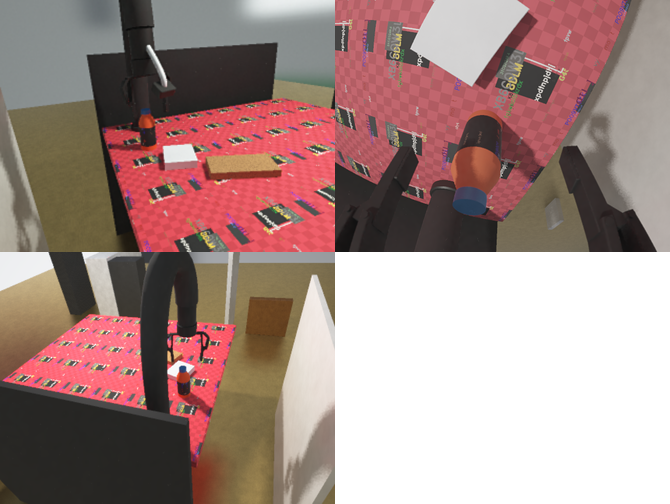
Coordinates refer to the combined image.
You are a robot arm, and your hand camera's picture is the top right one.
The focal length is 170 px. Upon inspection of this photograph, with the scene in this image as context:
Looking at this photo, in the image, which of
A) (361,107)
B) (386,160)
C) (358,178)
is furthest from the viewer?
(358,178)

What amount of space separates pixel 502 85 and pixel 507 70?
0.069ft

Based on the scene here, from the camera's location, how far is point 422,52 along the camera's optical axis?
0.542ft

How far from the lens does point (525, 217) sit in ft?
5.653

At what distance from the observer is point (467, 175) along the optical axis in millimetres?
144

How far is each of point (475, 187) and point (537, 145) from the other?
150 mm

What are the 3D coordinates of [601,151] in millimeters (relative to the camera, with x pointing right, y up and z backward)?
(373, -98, -556)

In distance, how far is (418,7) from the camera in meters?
0.154

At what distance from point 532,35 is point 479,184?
170 millimetres

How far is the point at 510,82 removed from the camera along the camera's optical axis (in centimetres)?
21.0

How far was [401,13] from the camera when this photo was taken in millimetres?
156

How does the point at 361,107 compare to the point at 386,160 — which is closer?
the point at 361,107

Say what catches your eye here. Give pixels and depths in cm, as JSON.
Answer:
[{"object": "box", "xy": [466, 34], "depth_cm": 15.6}, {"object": "bottle", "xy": [477, 162], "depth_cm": 15.1}]

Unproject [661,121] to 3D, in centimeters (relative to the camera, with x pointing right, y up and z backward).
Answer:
(44.3, 1.2, -32.0)

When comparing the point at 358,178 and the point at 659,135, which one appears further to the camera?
the point at 358,178

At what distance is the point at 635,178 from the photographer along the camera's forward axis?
14.39 inches

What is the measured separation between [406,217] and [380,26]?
0.494 metres

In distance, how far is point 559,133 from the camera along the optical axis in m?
0.251
